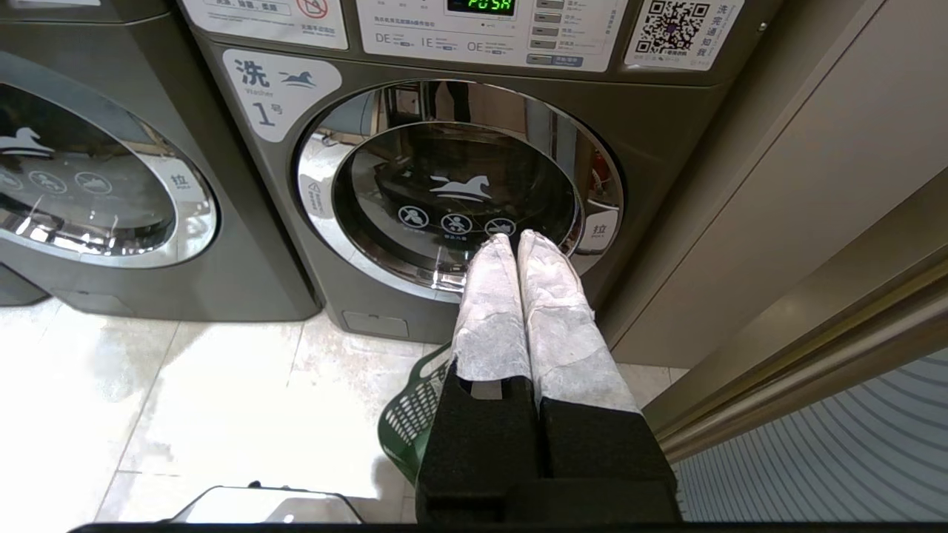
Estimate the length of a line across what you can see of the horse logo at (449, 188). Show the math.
True size ≈ 7.6 cm
Opposite edges: (432, 188), (481, 188)
Apparent size = 481 - 432 = 49 px
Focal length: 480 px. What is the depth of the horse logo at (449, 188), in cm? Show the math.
Distance = focal length × true size / apparent size = 480 × 7.6 / 49 = 74.4 cm
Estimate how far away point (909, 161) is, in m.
0.62
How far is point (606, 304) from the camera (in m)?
1.12
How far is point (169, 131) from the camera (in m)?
0.71
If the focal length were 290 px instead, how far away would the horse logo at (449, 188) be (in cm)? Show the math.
Distance = focal length × true size / apparent size = 290 × 7.6 / 49 = 45.0 cm
